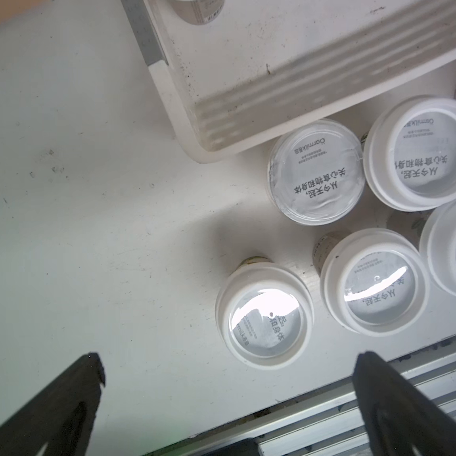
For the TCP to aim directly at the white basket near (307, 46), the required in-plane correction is 6.8 centimetres right and 10.5 centimetres up.
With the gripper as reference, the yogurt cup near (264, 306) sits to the right.
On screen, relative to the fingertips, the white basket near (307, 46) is higher.
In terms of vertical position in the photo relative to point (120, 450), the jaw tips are further up.
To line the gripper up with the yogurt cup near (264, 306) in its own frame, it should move 2.4 centimetres right and 4.7 centimetres down.
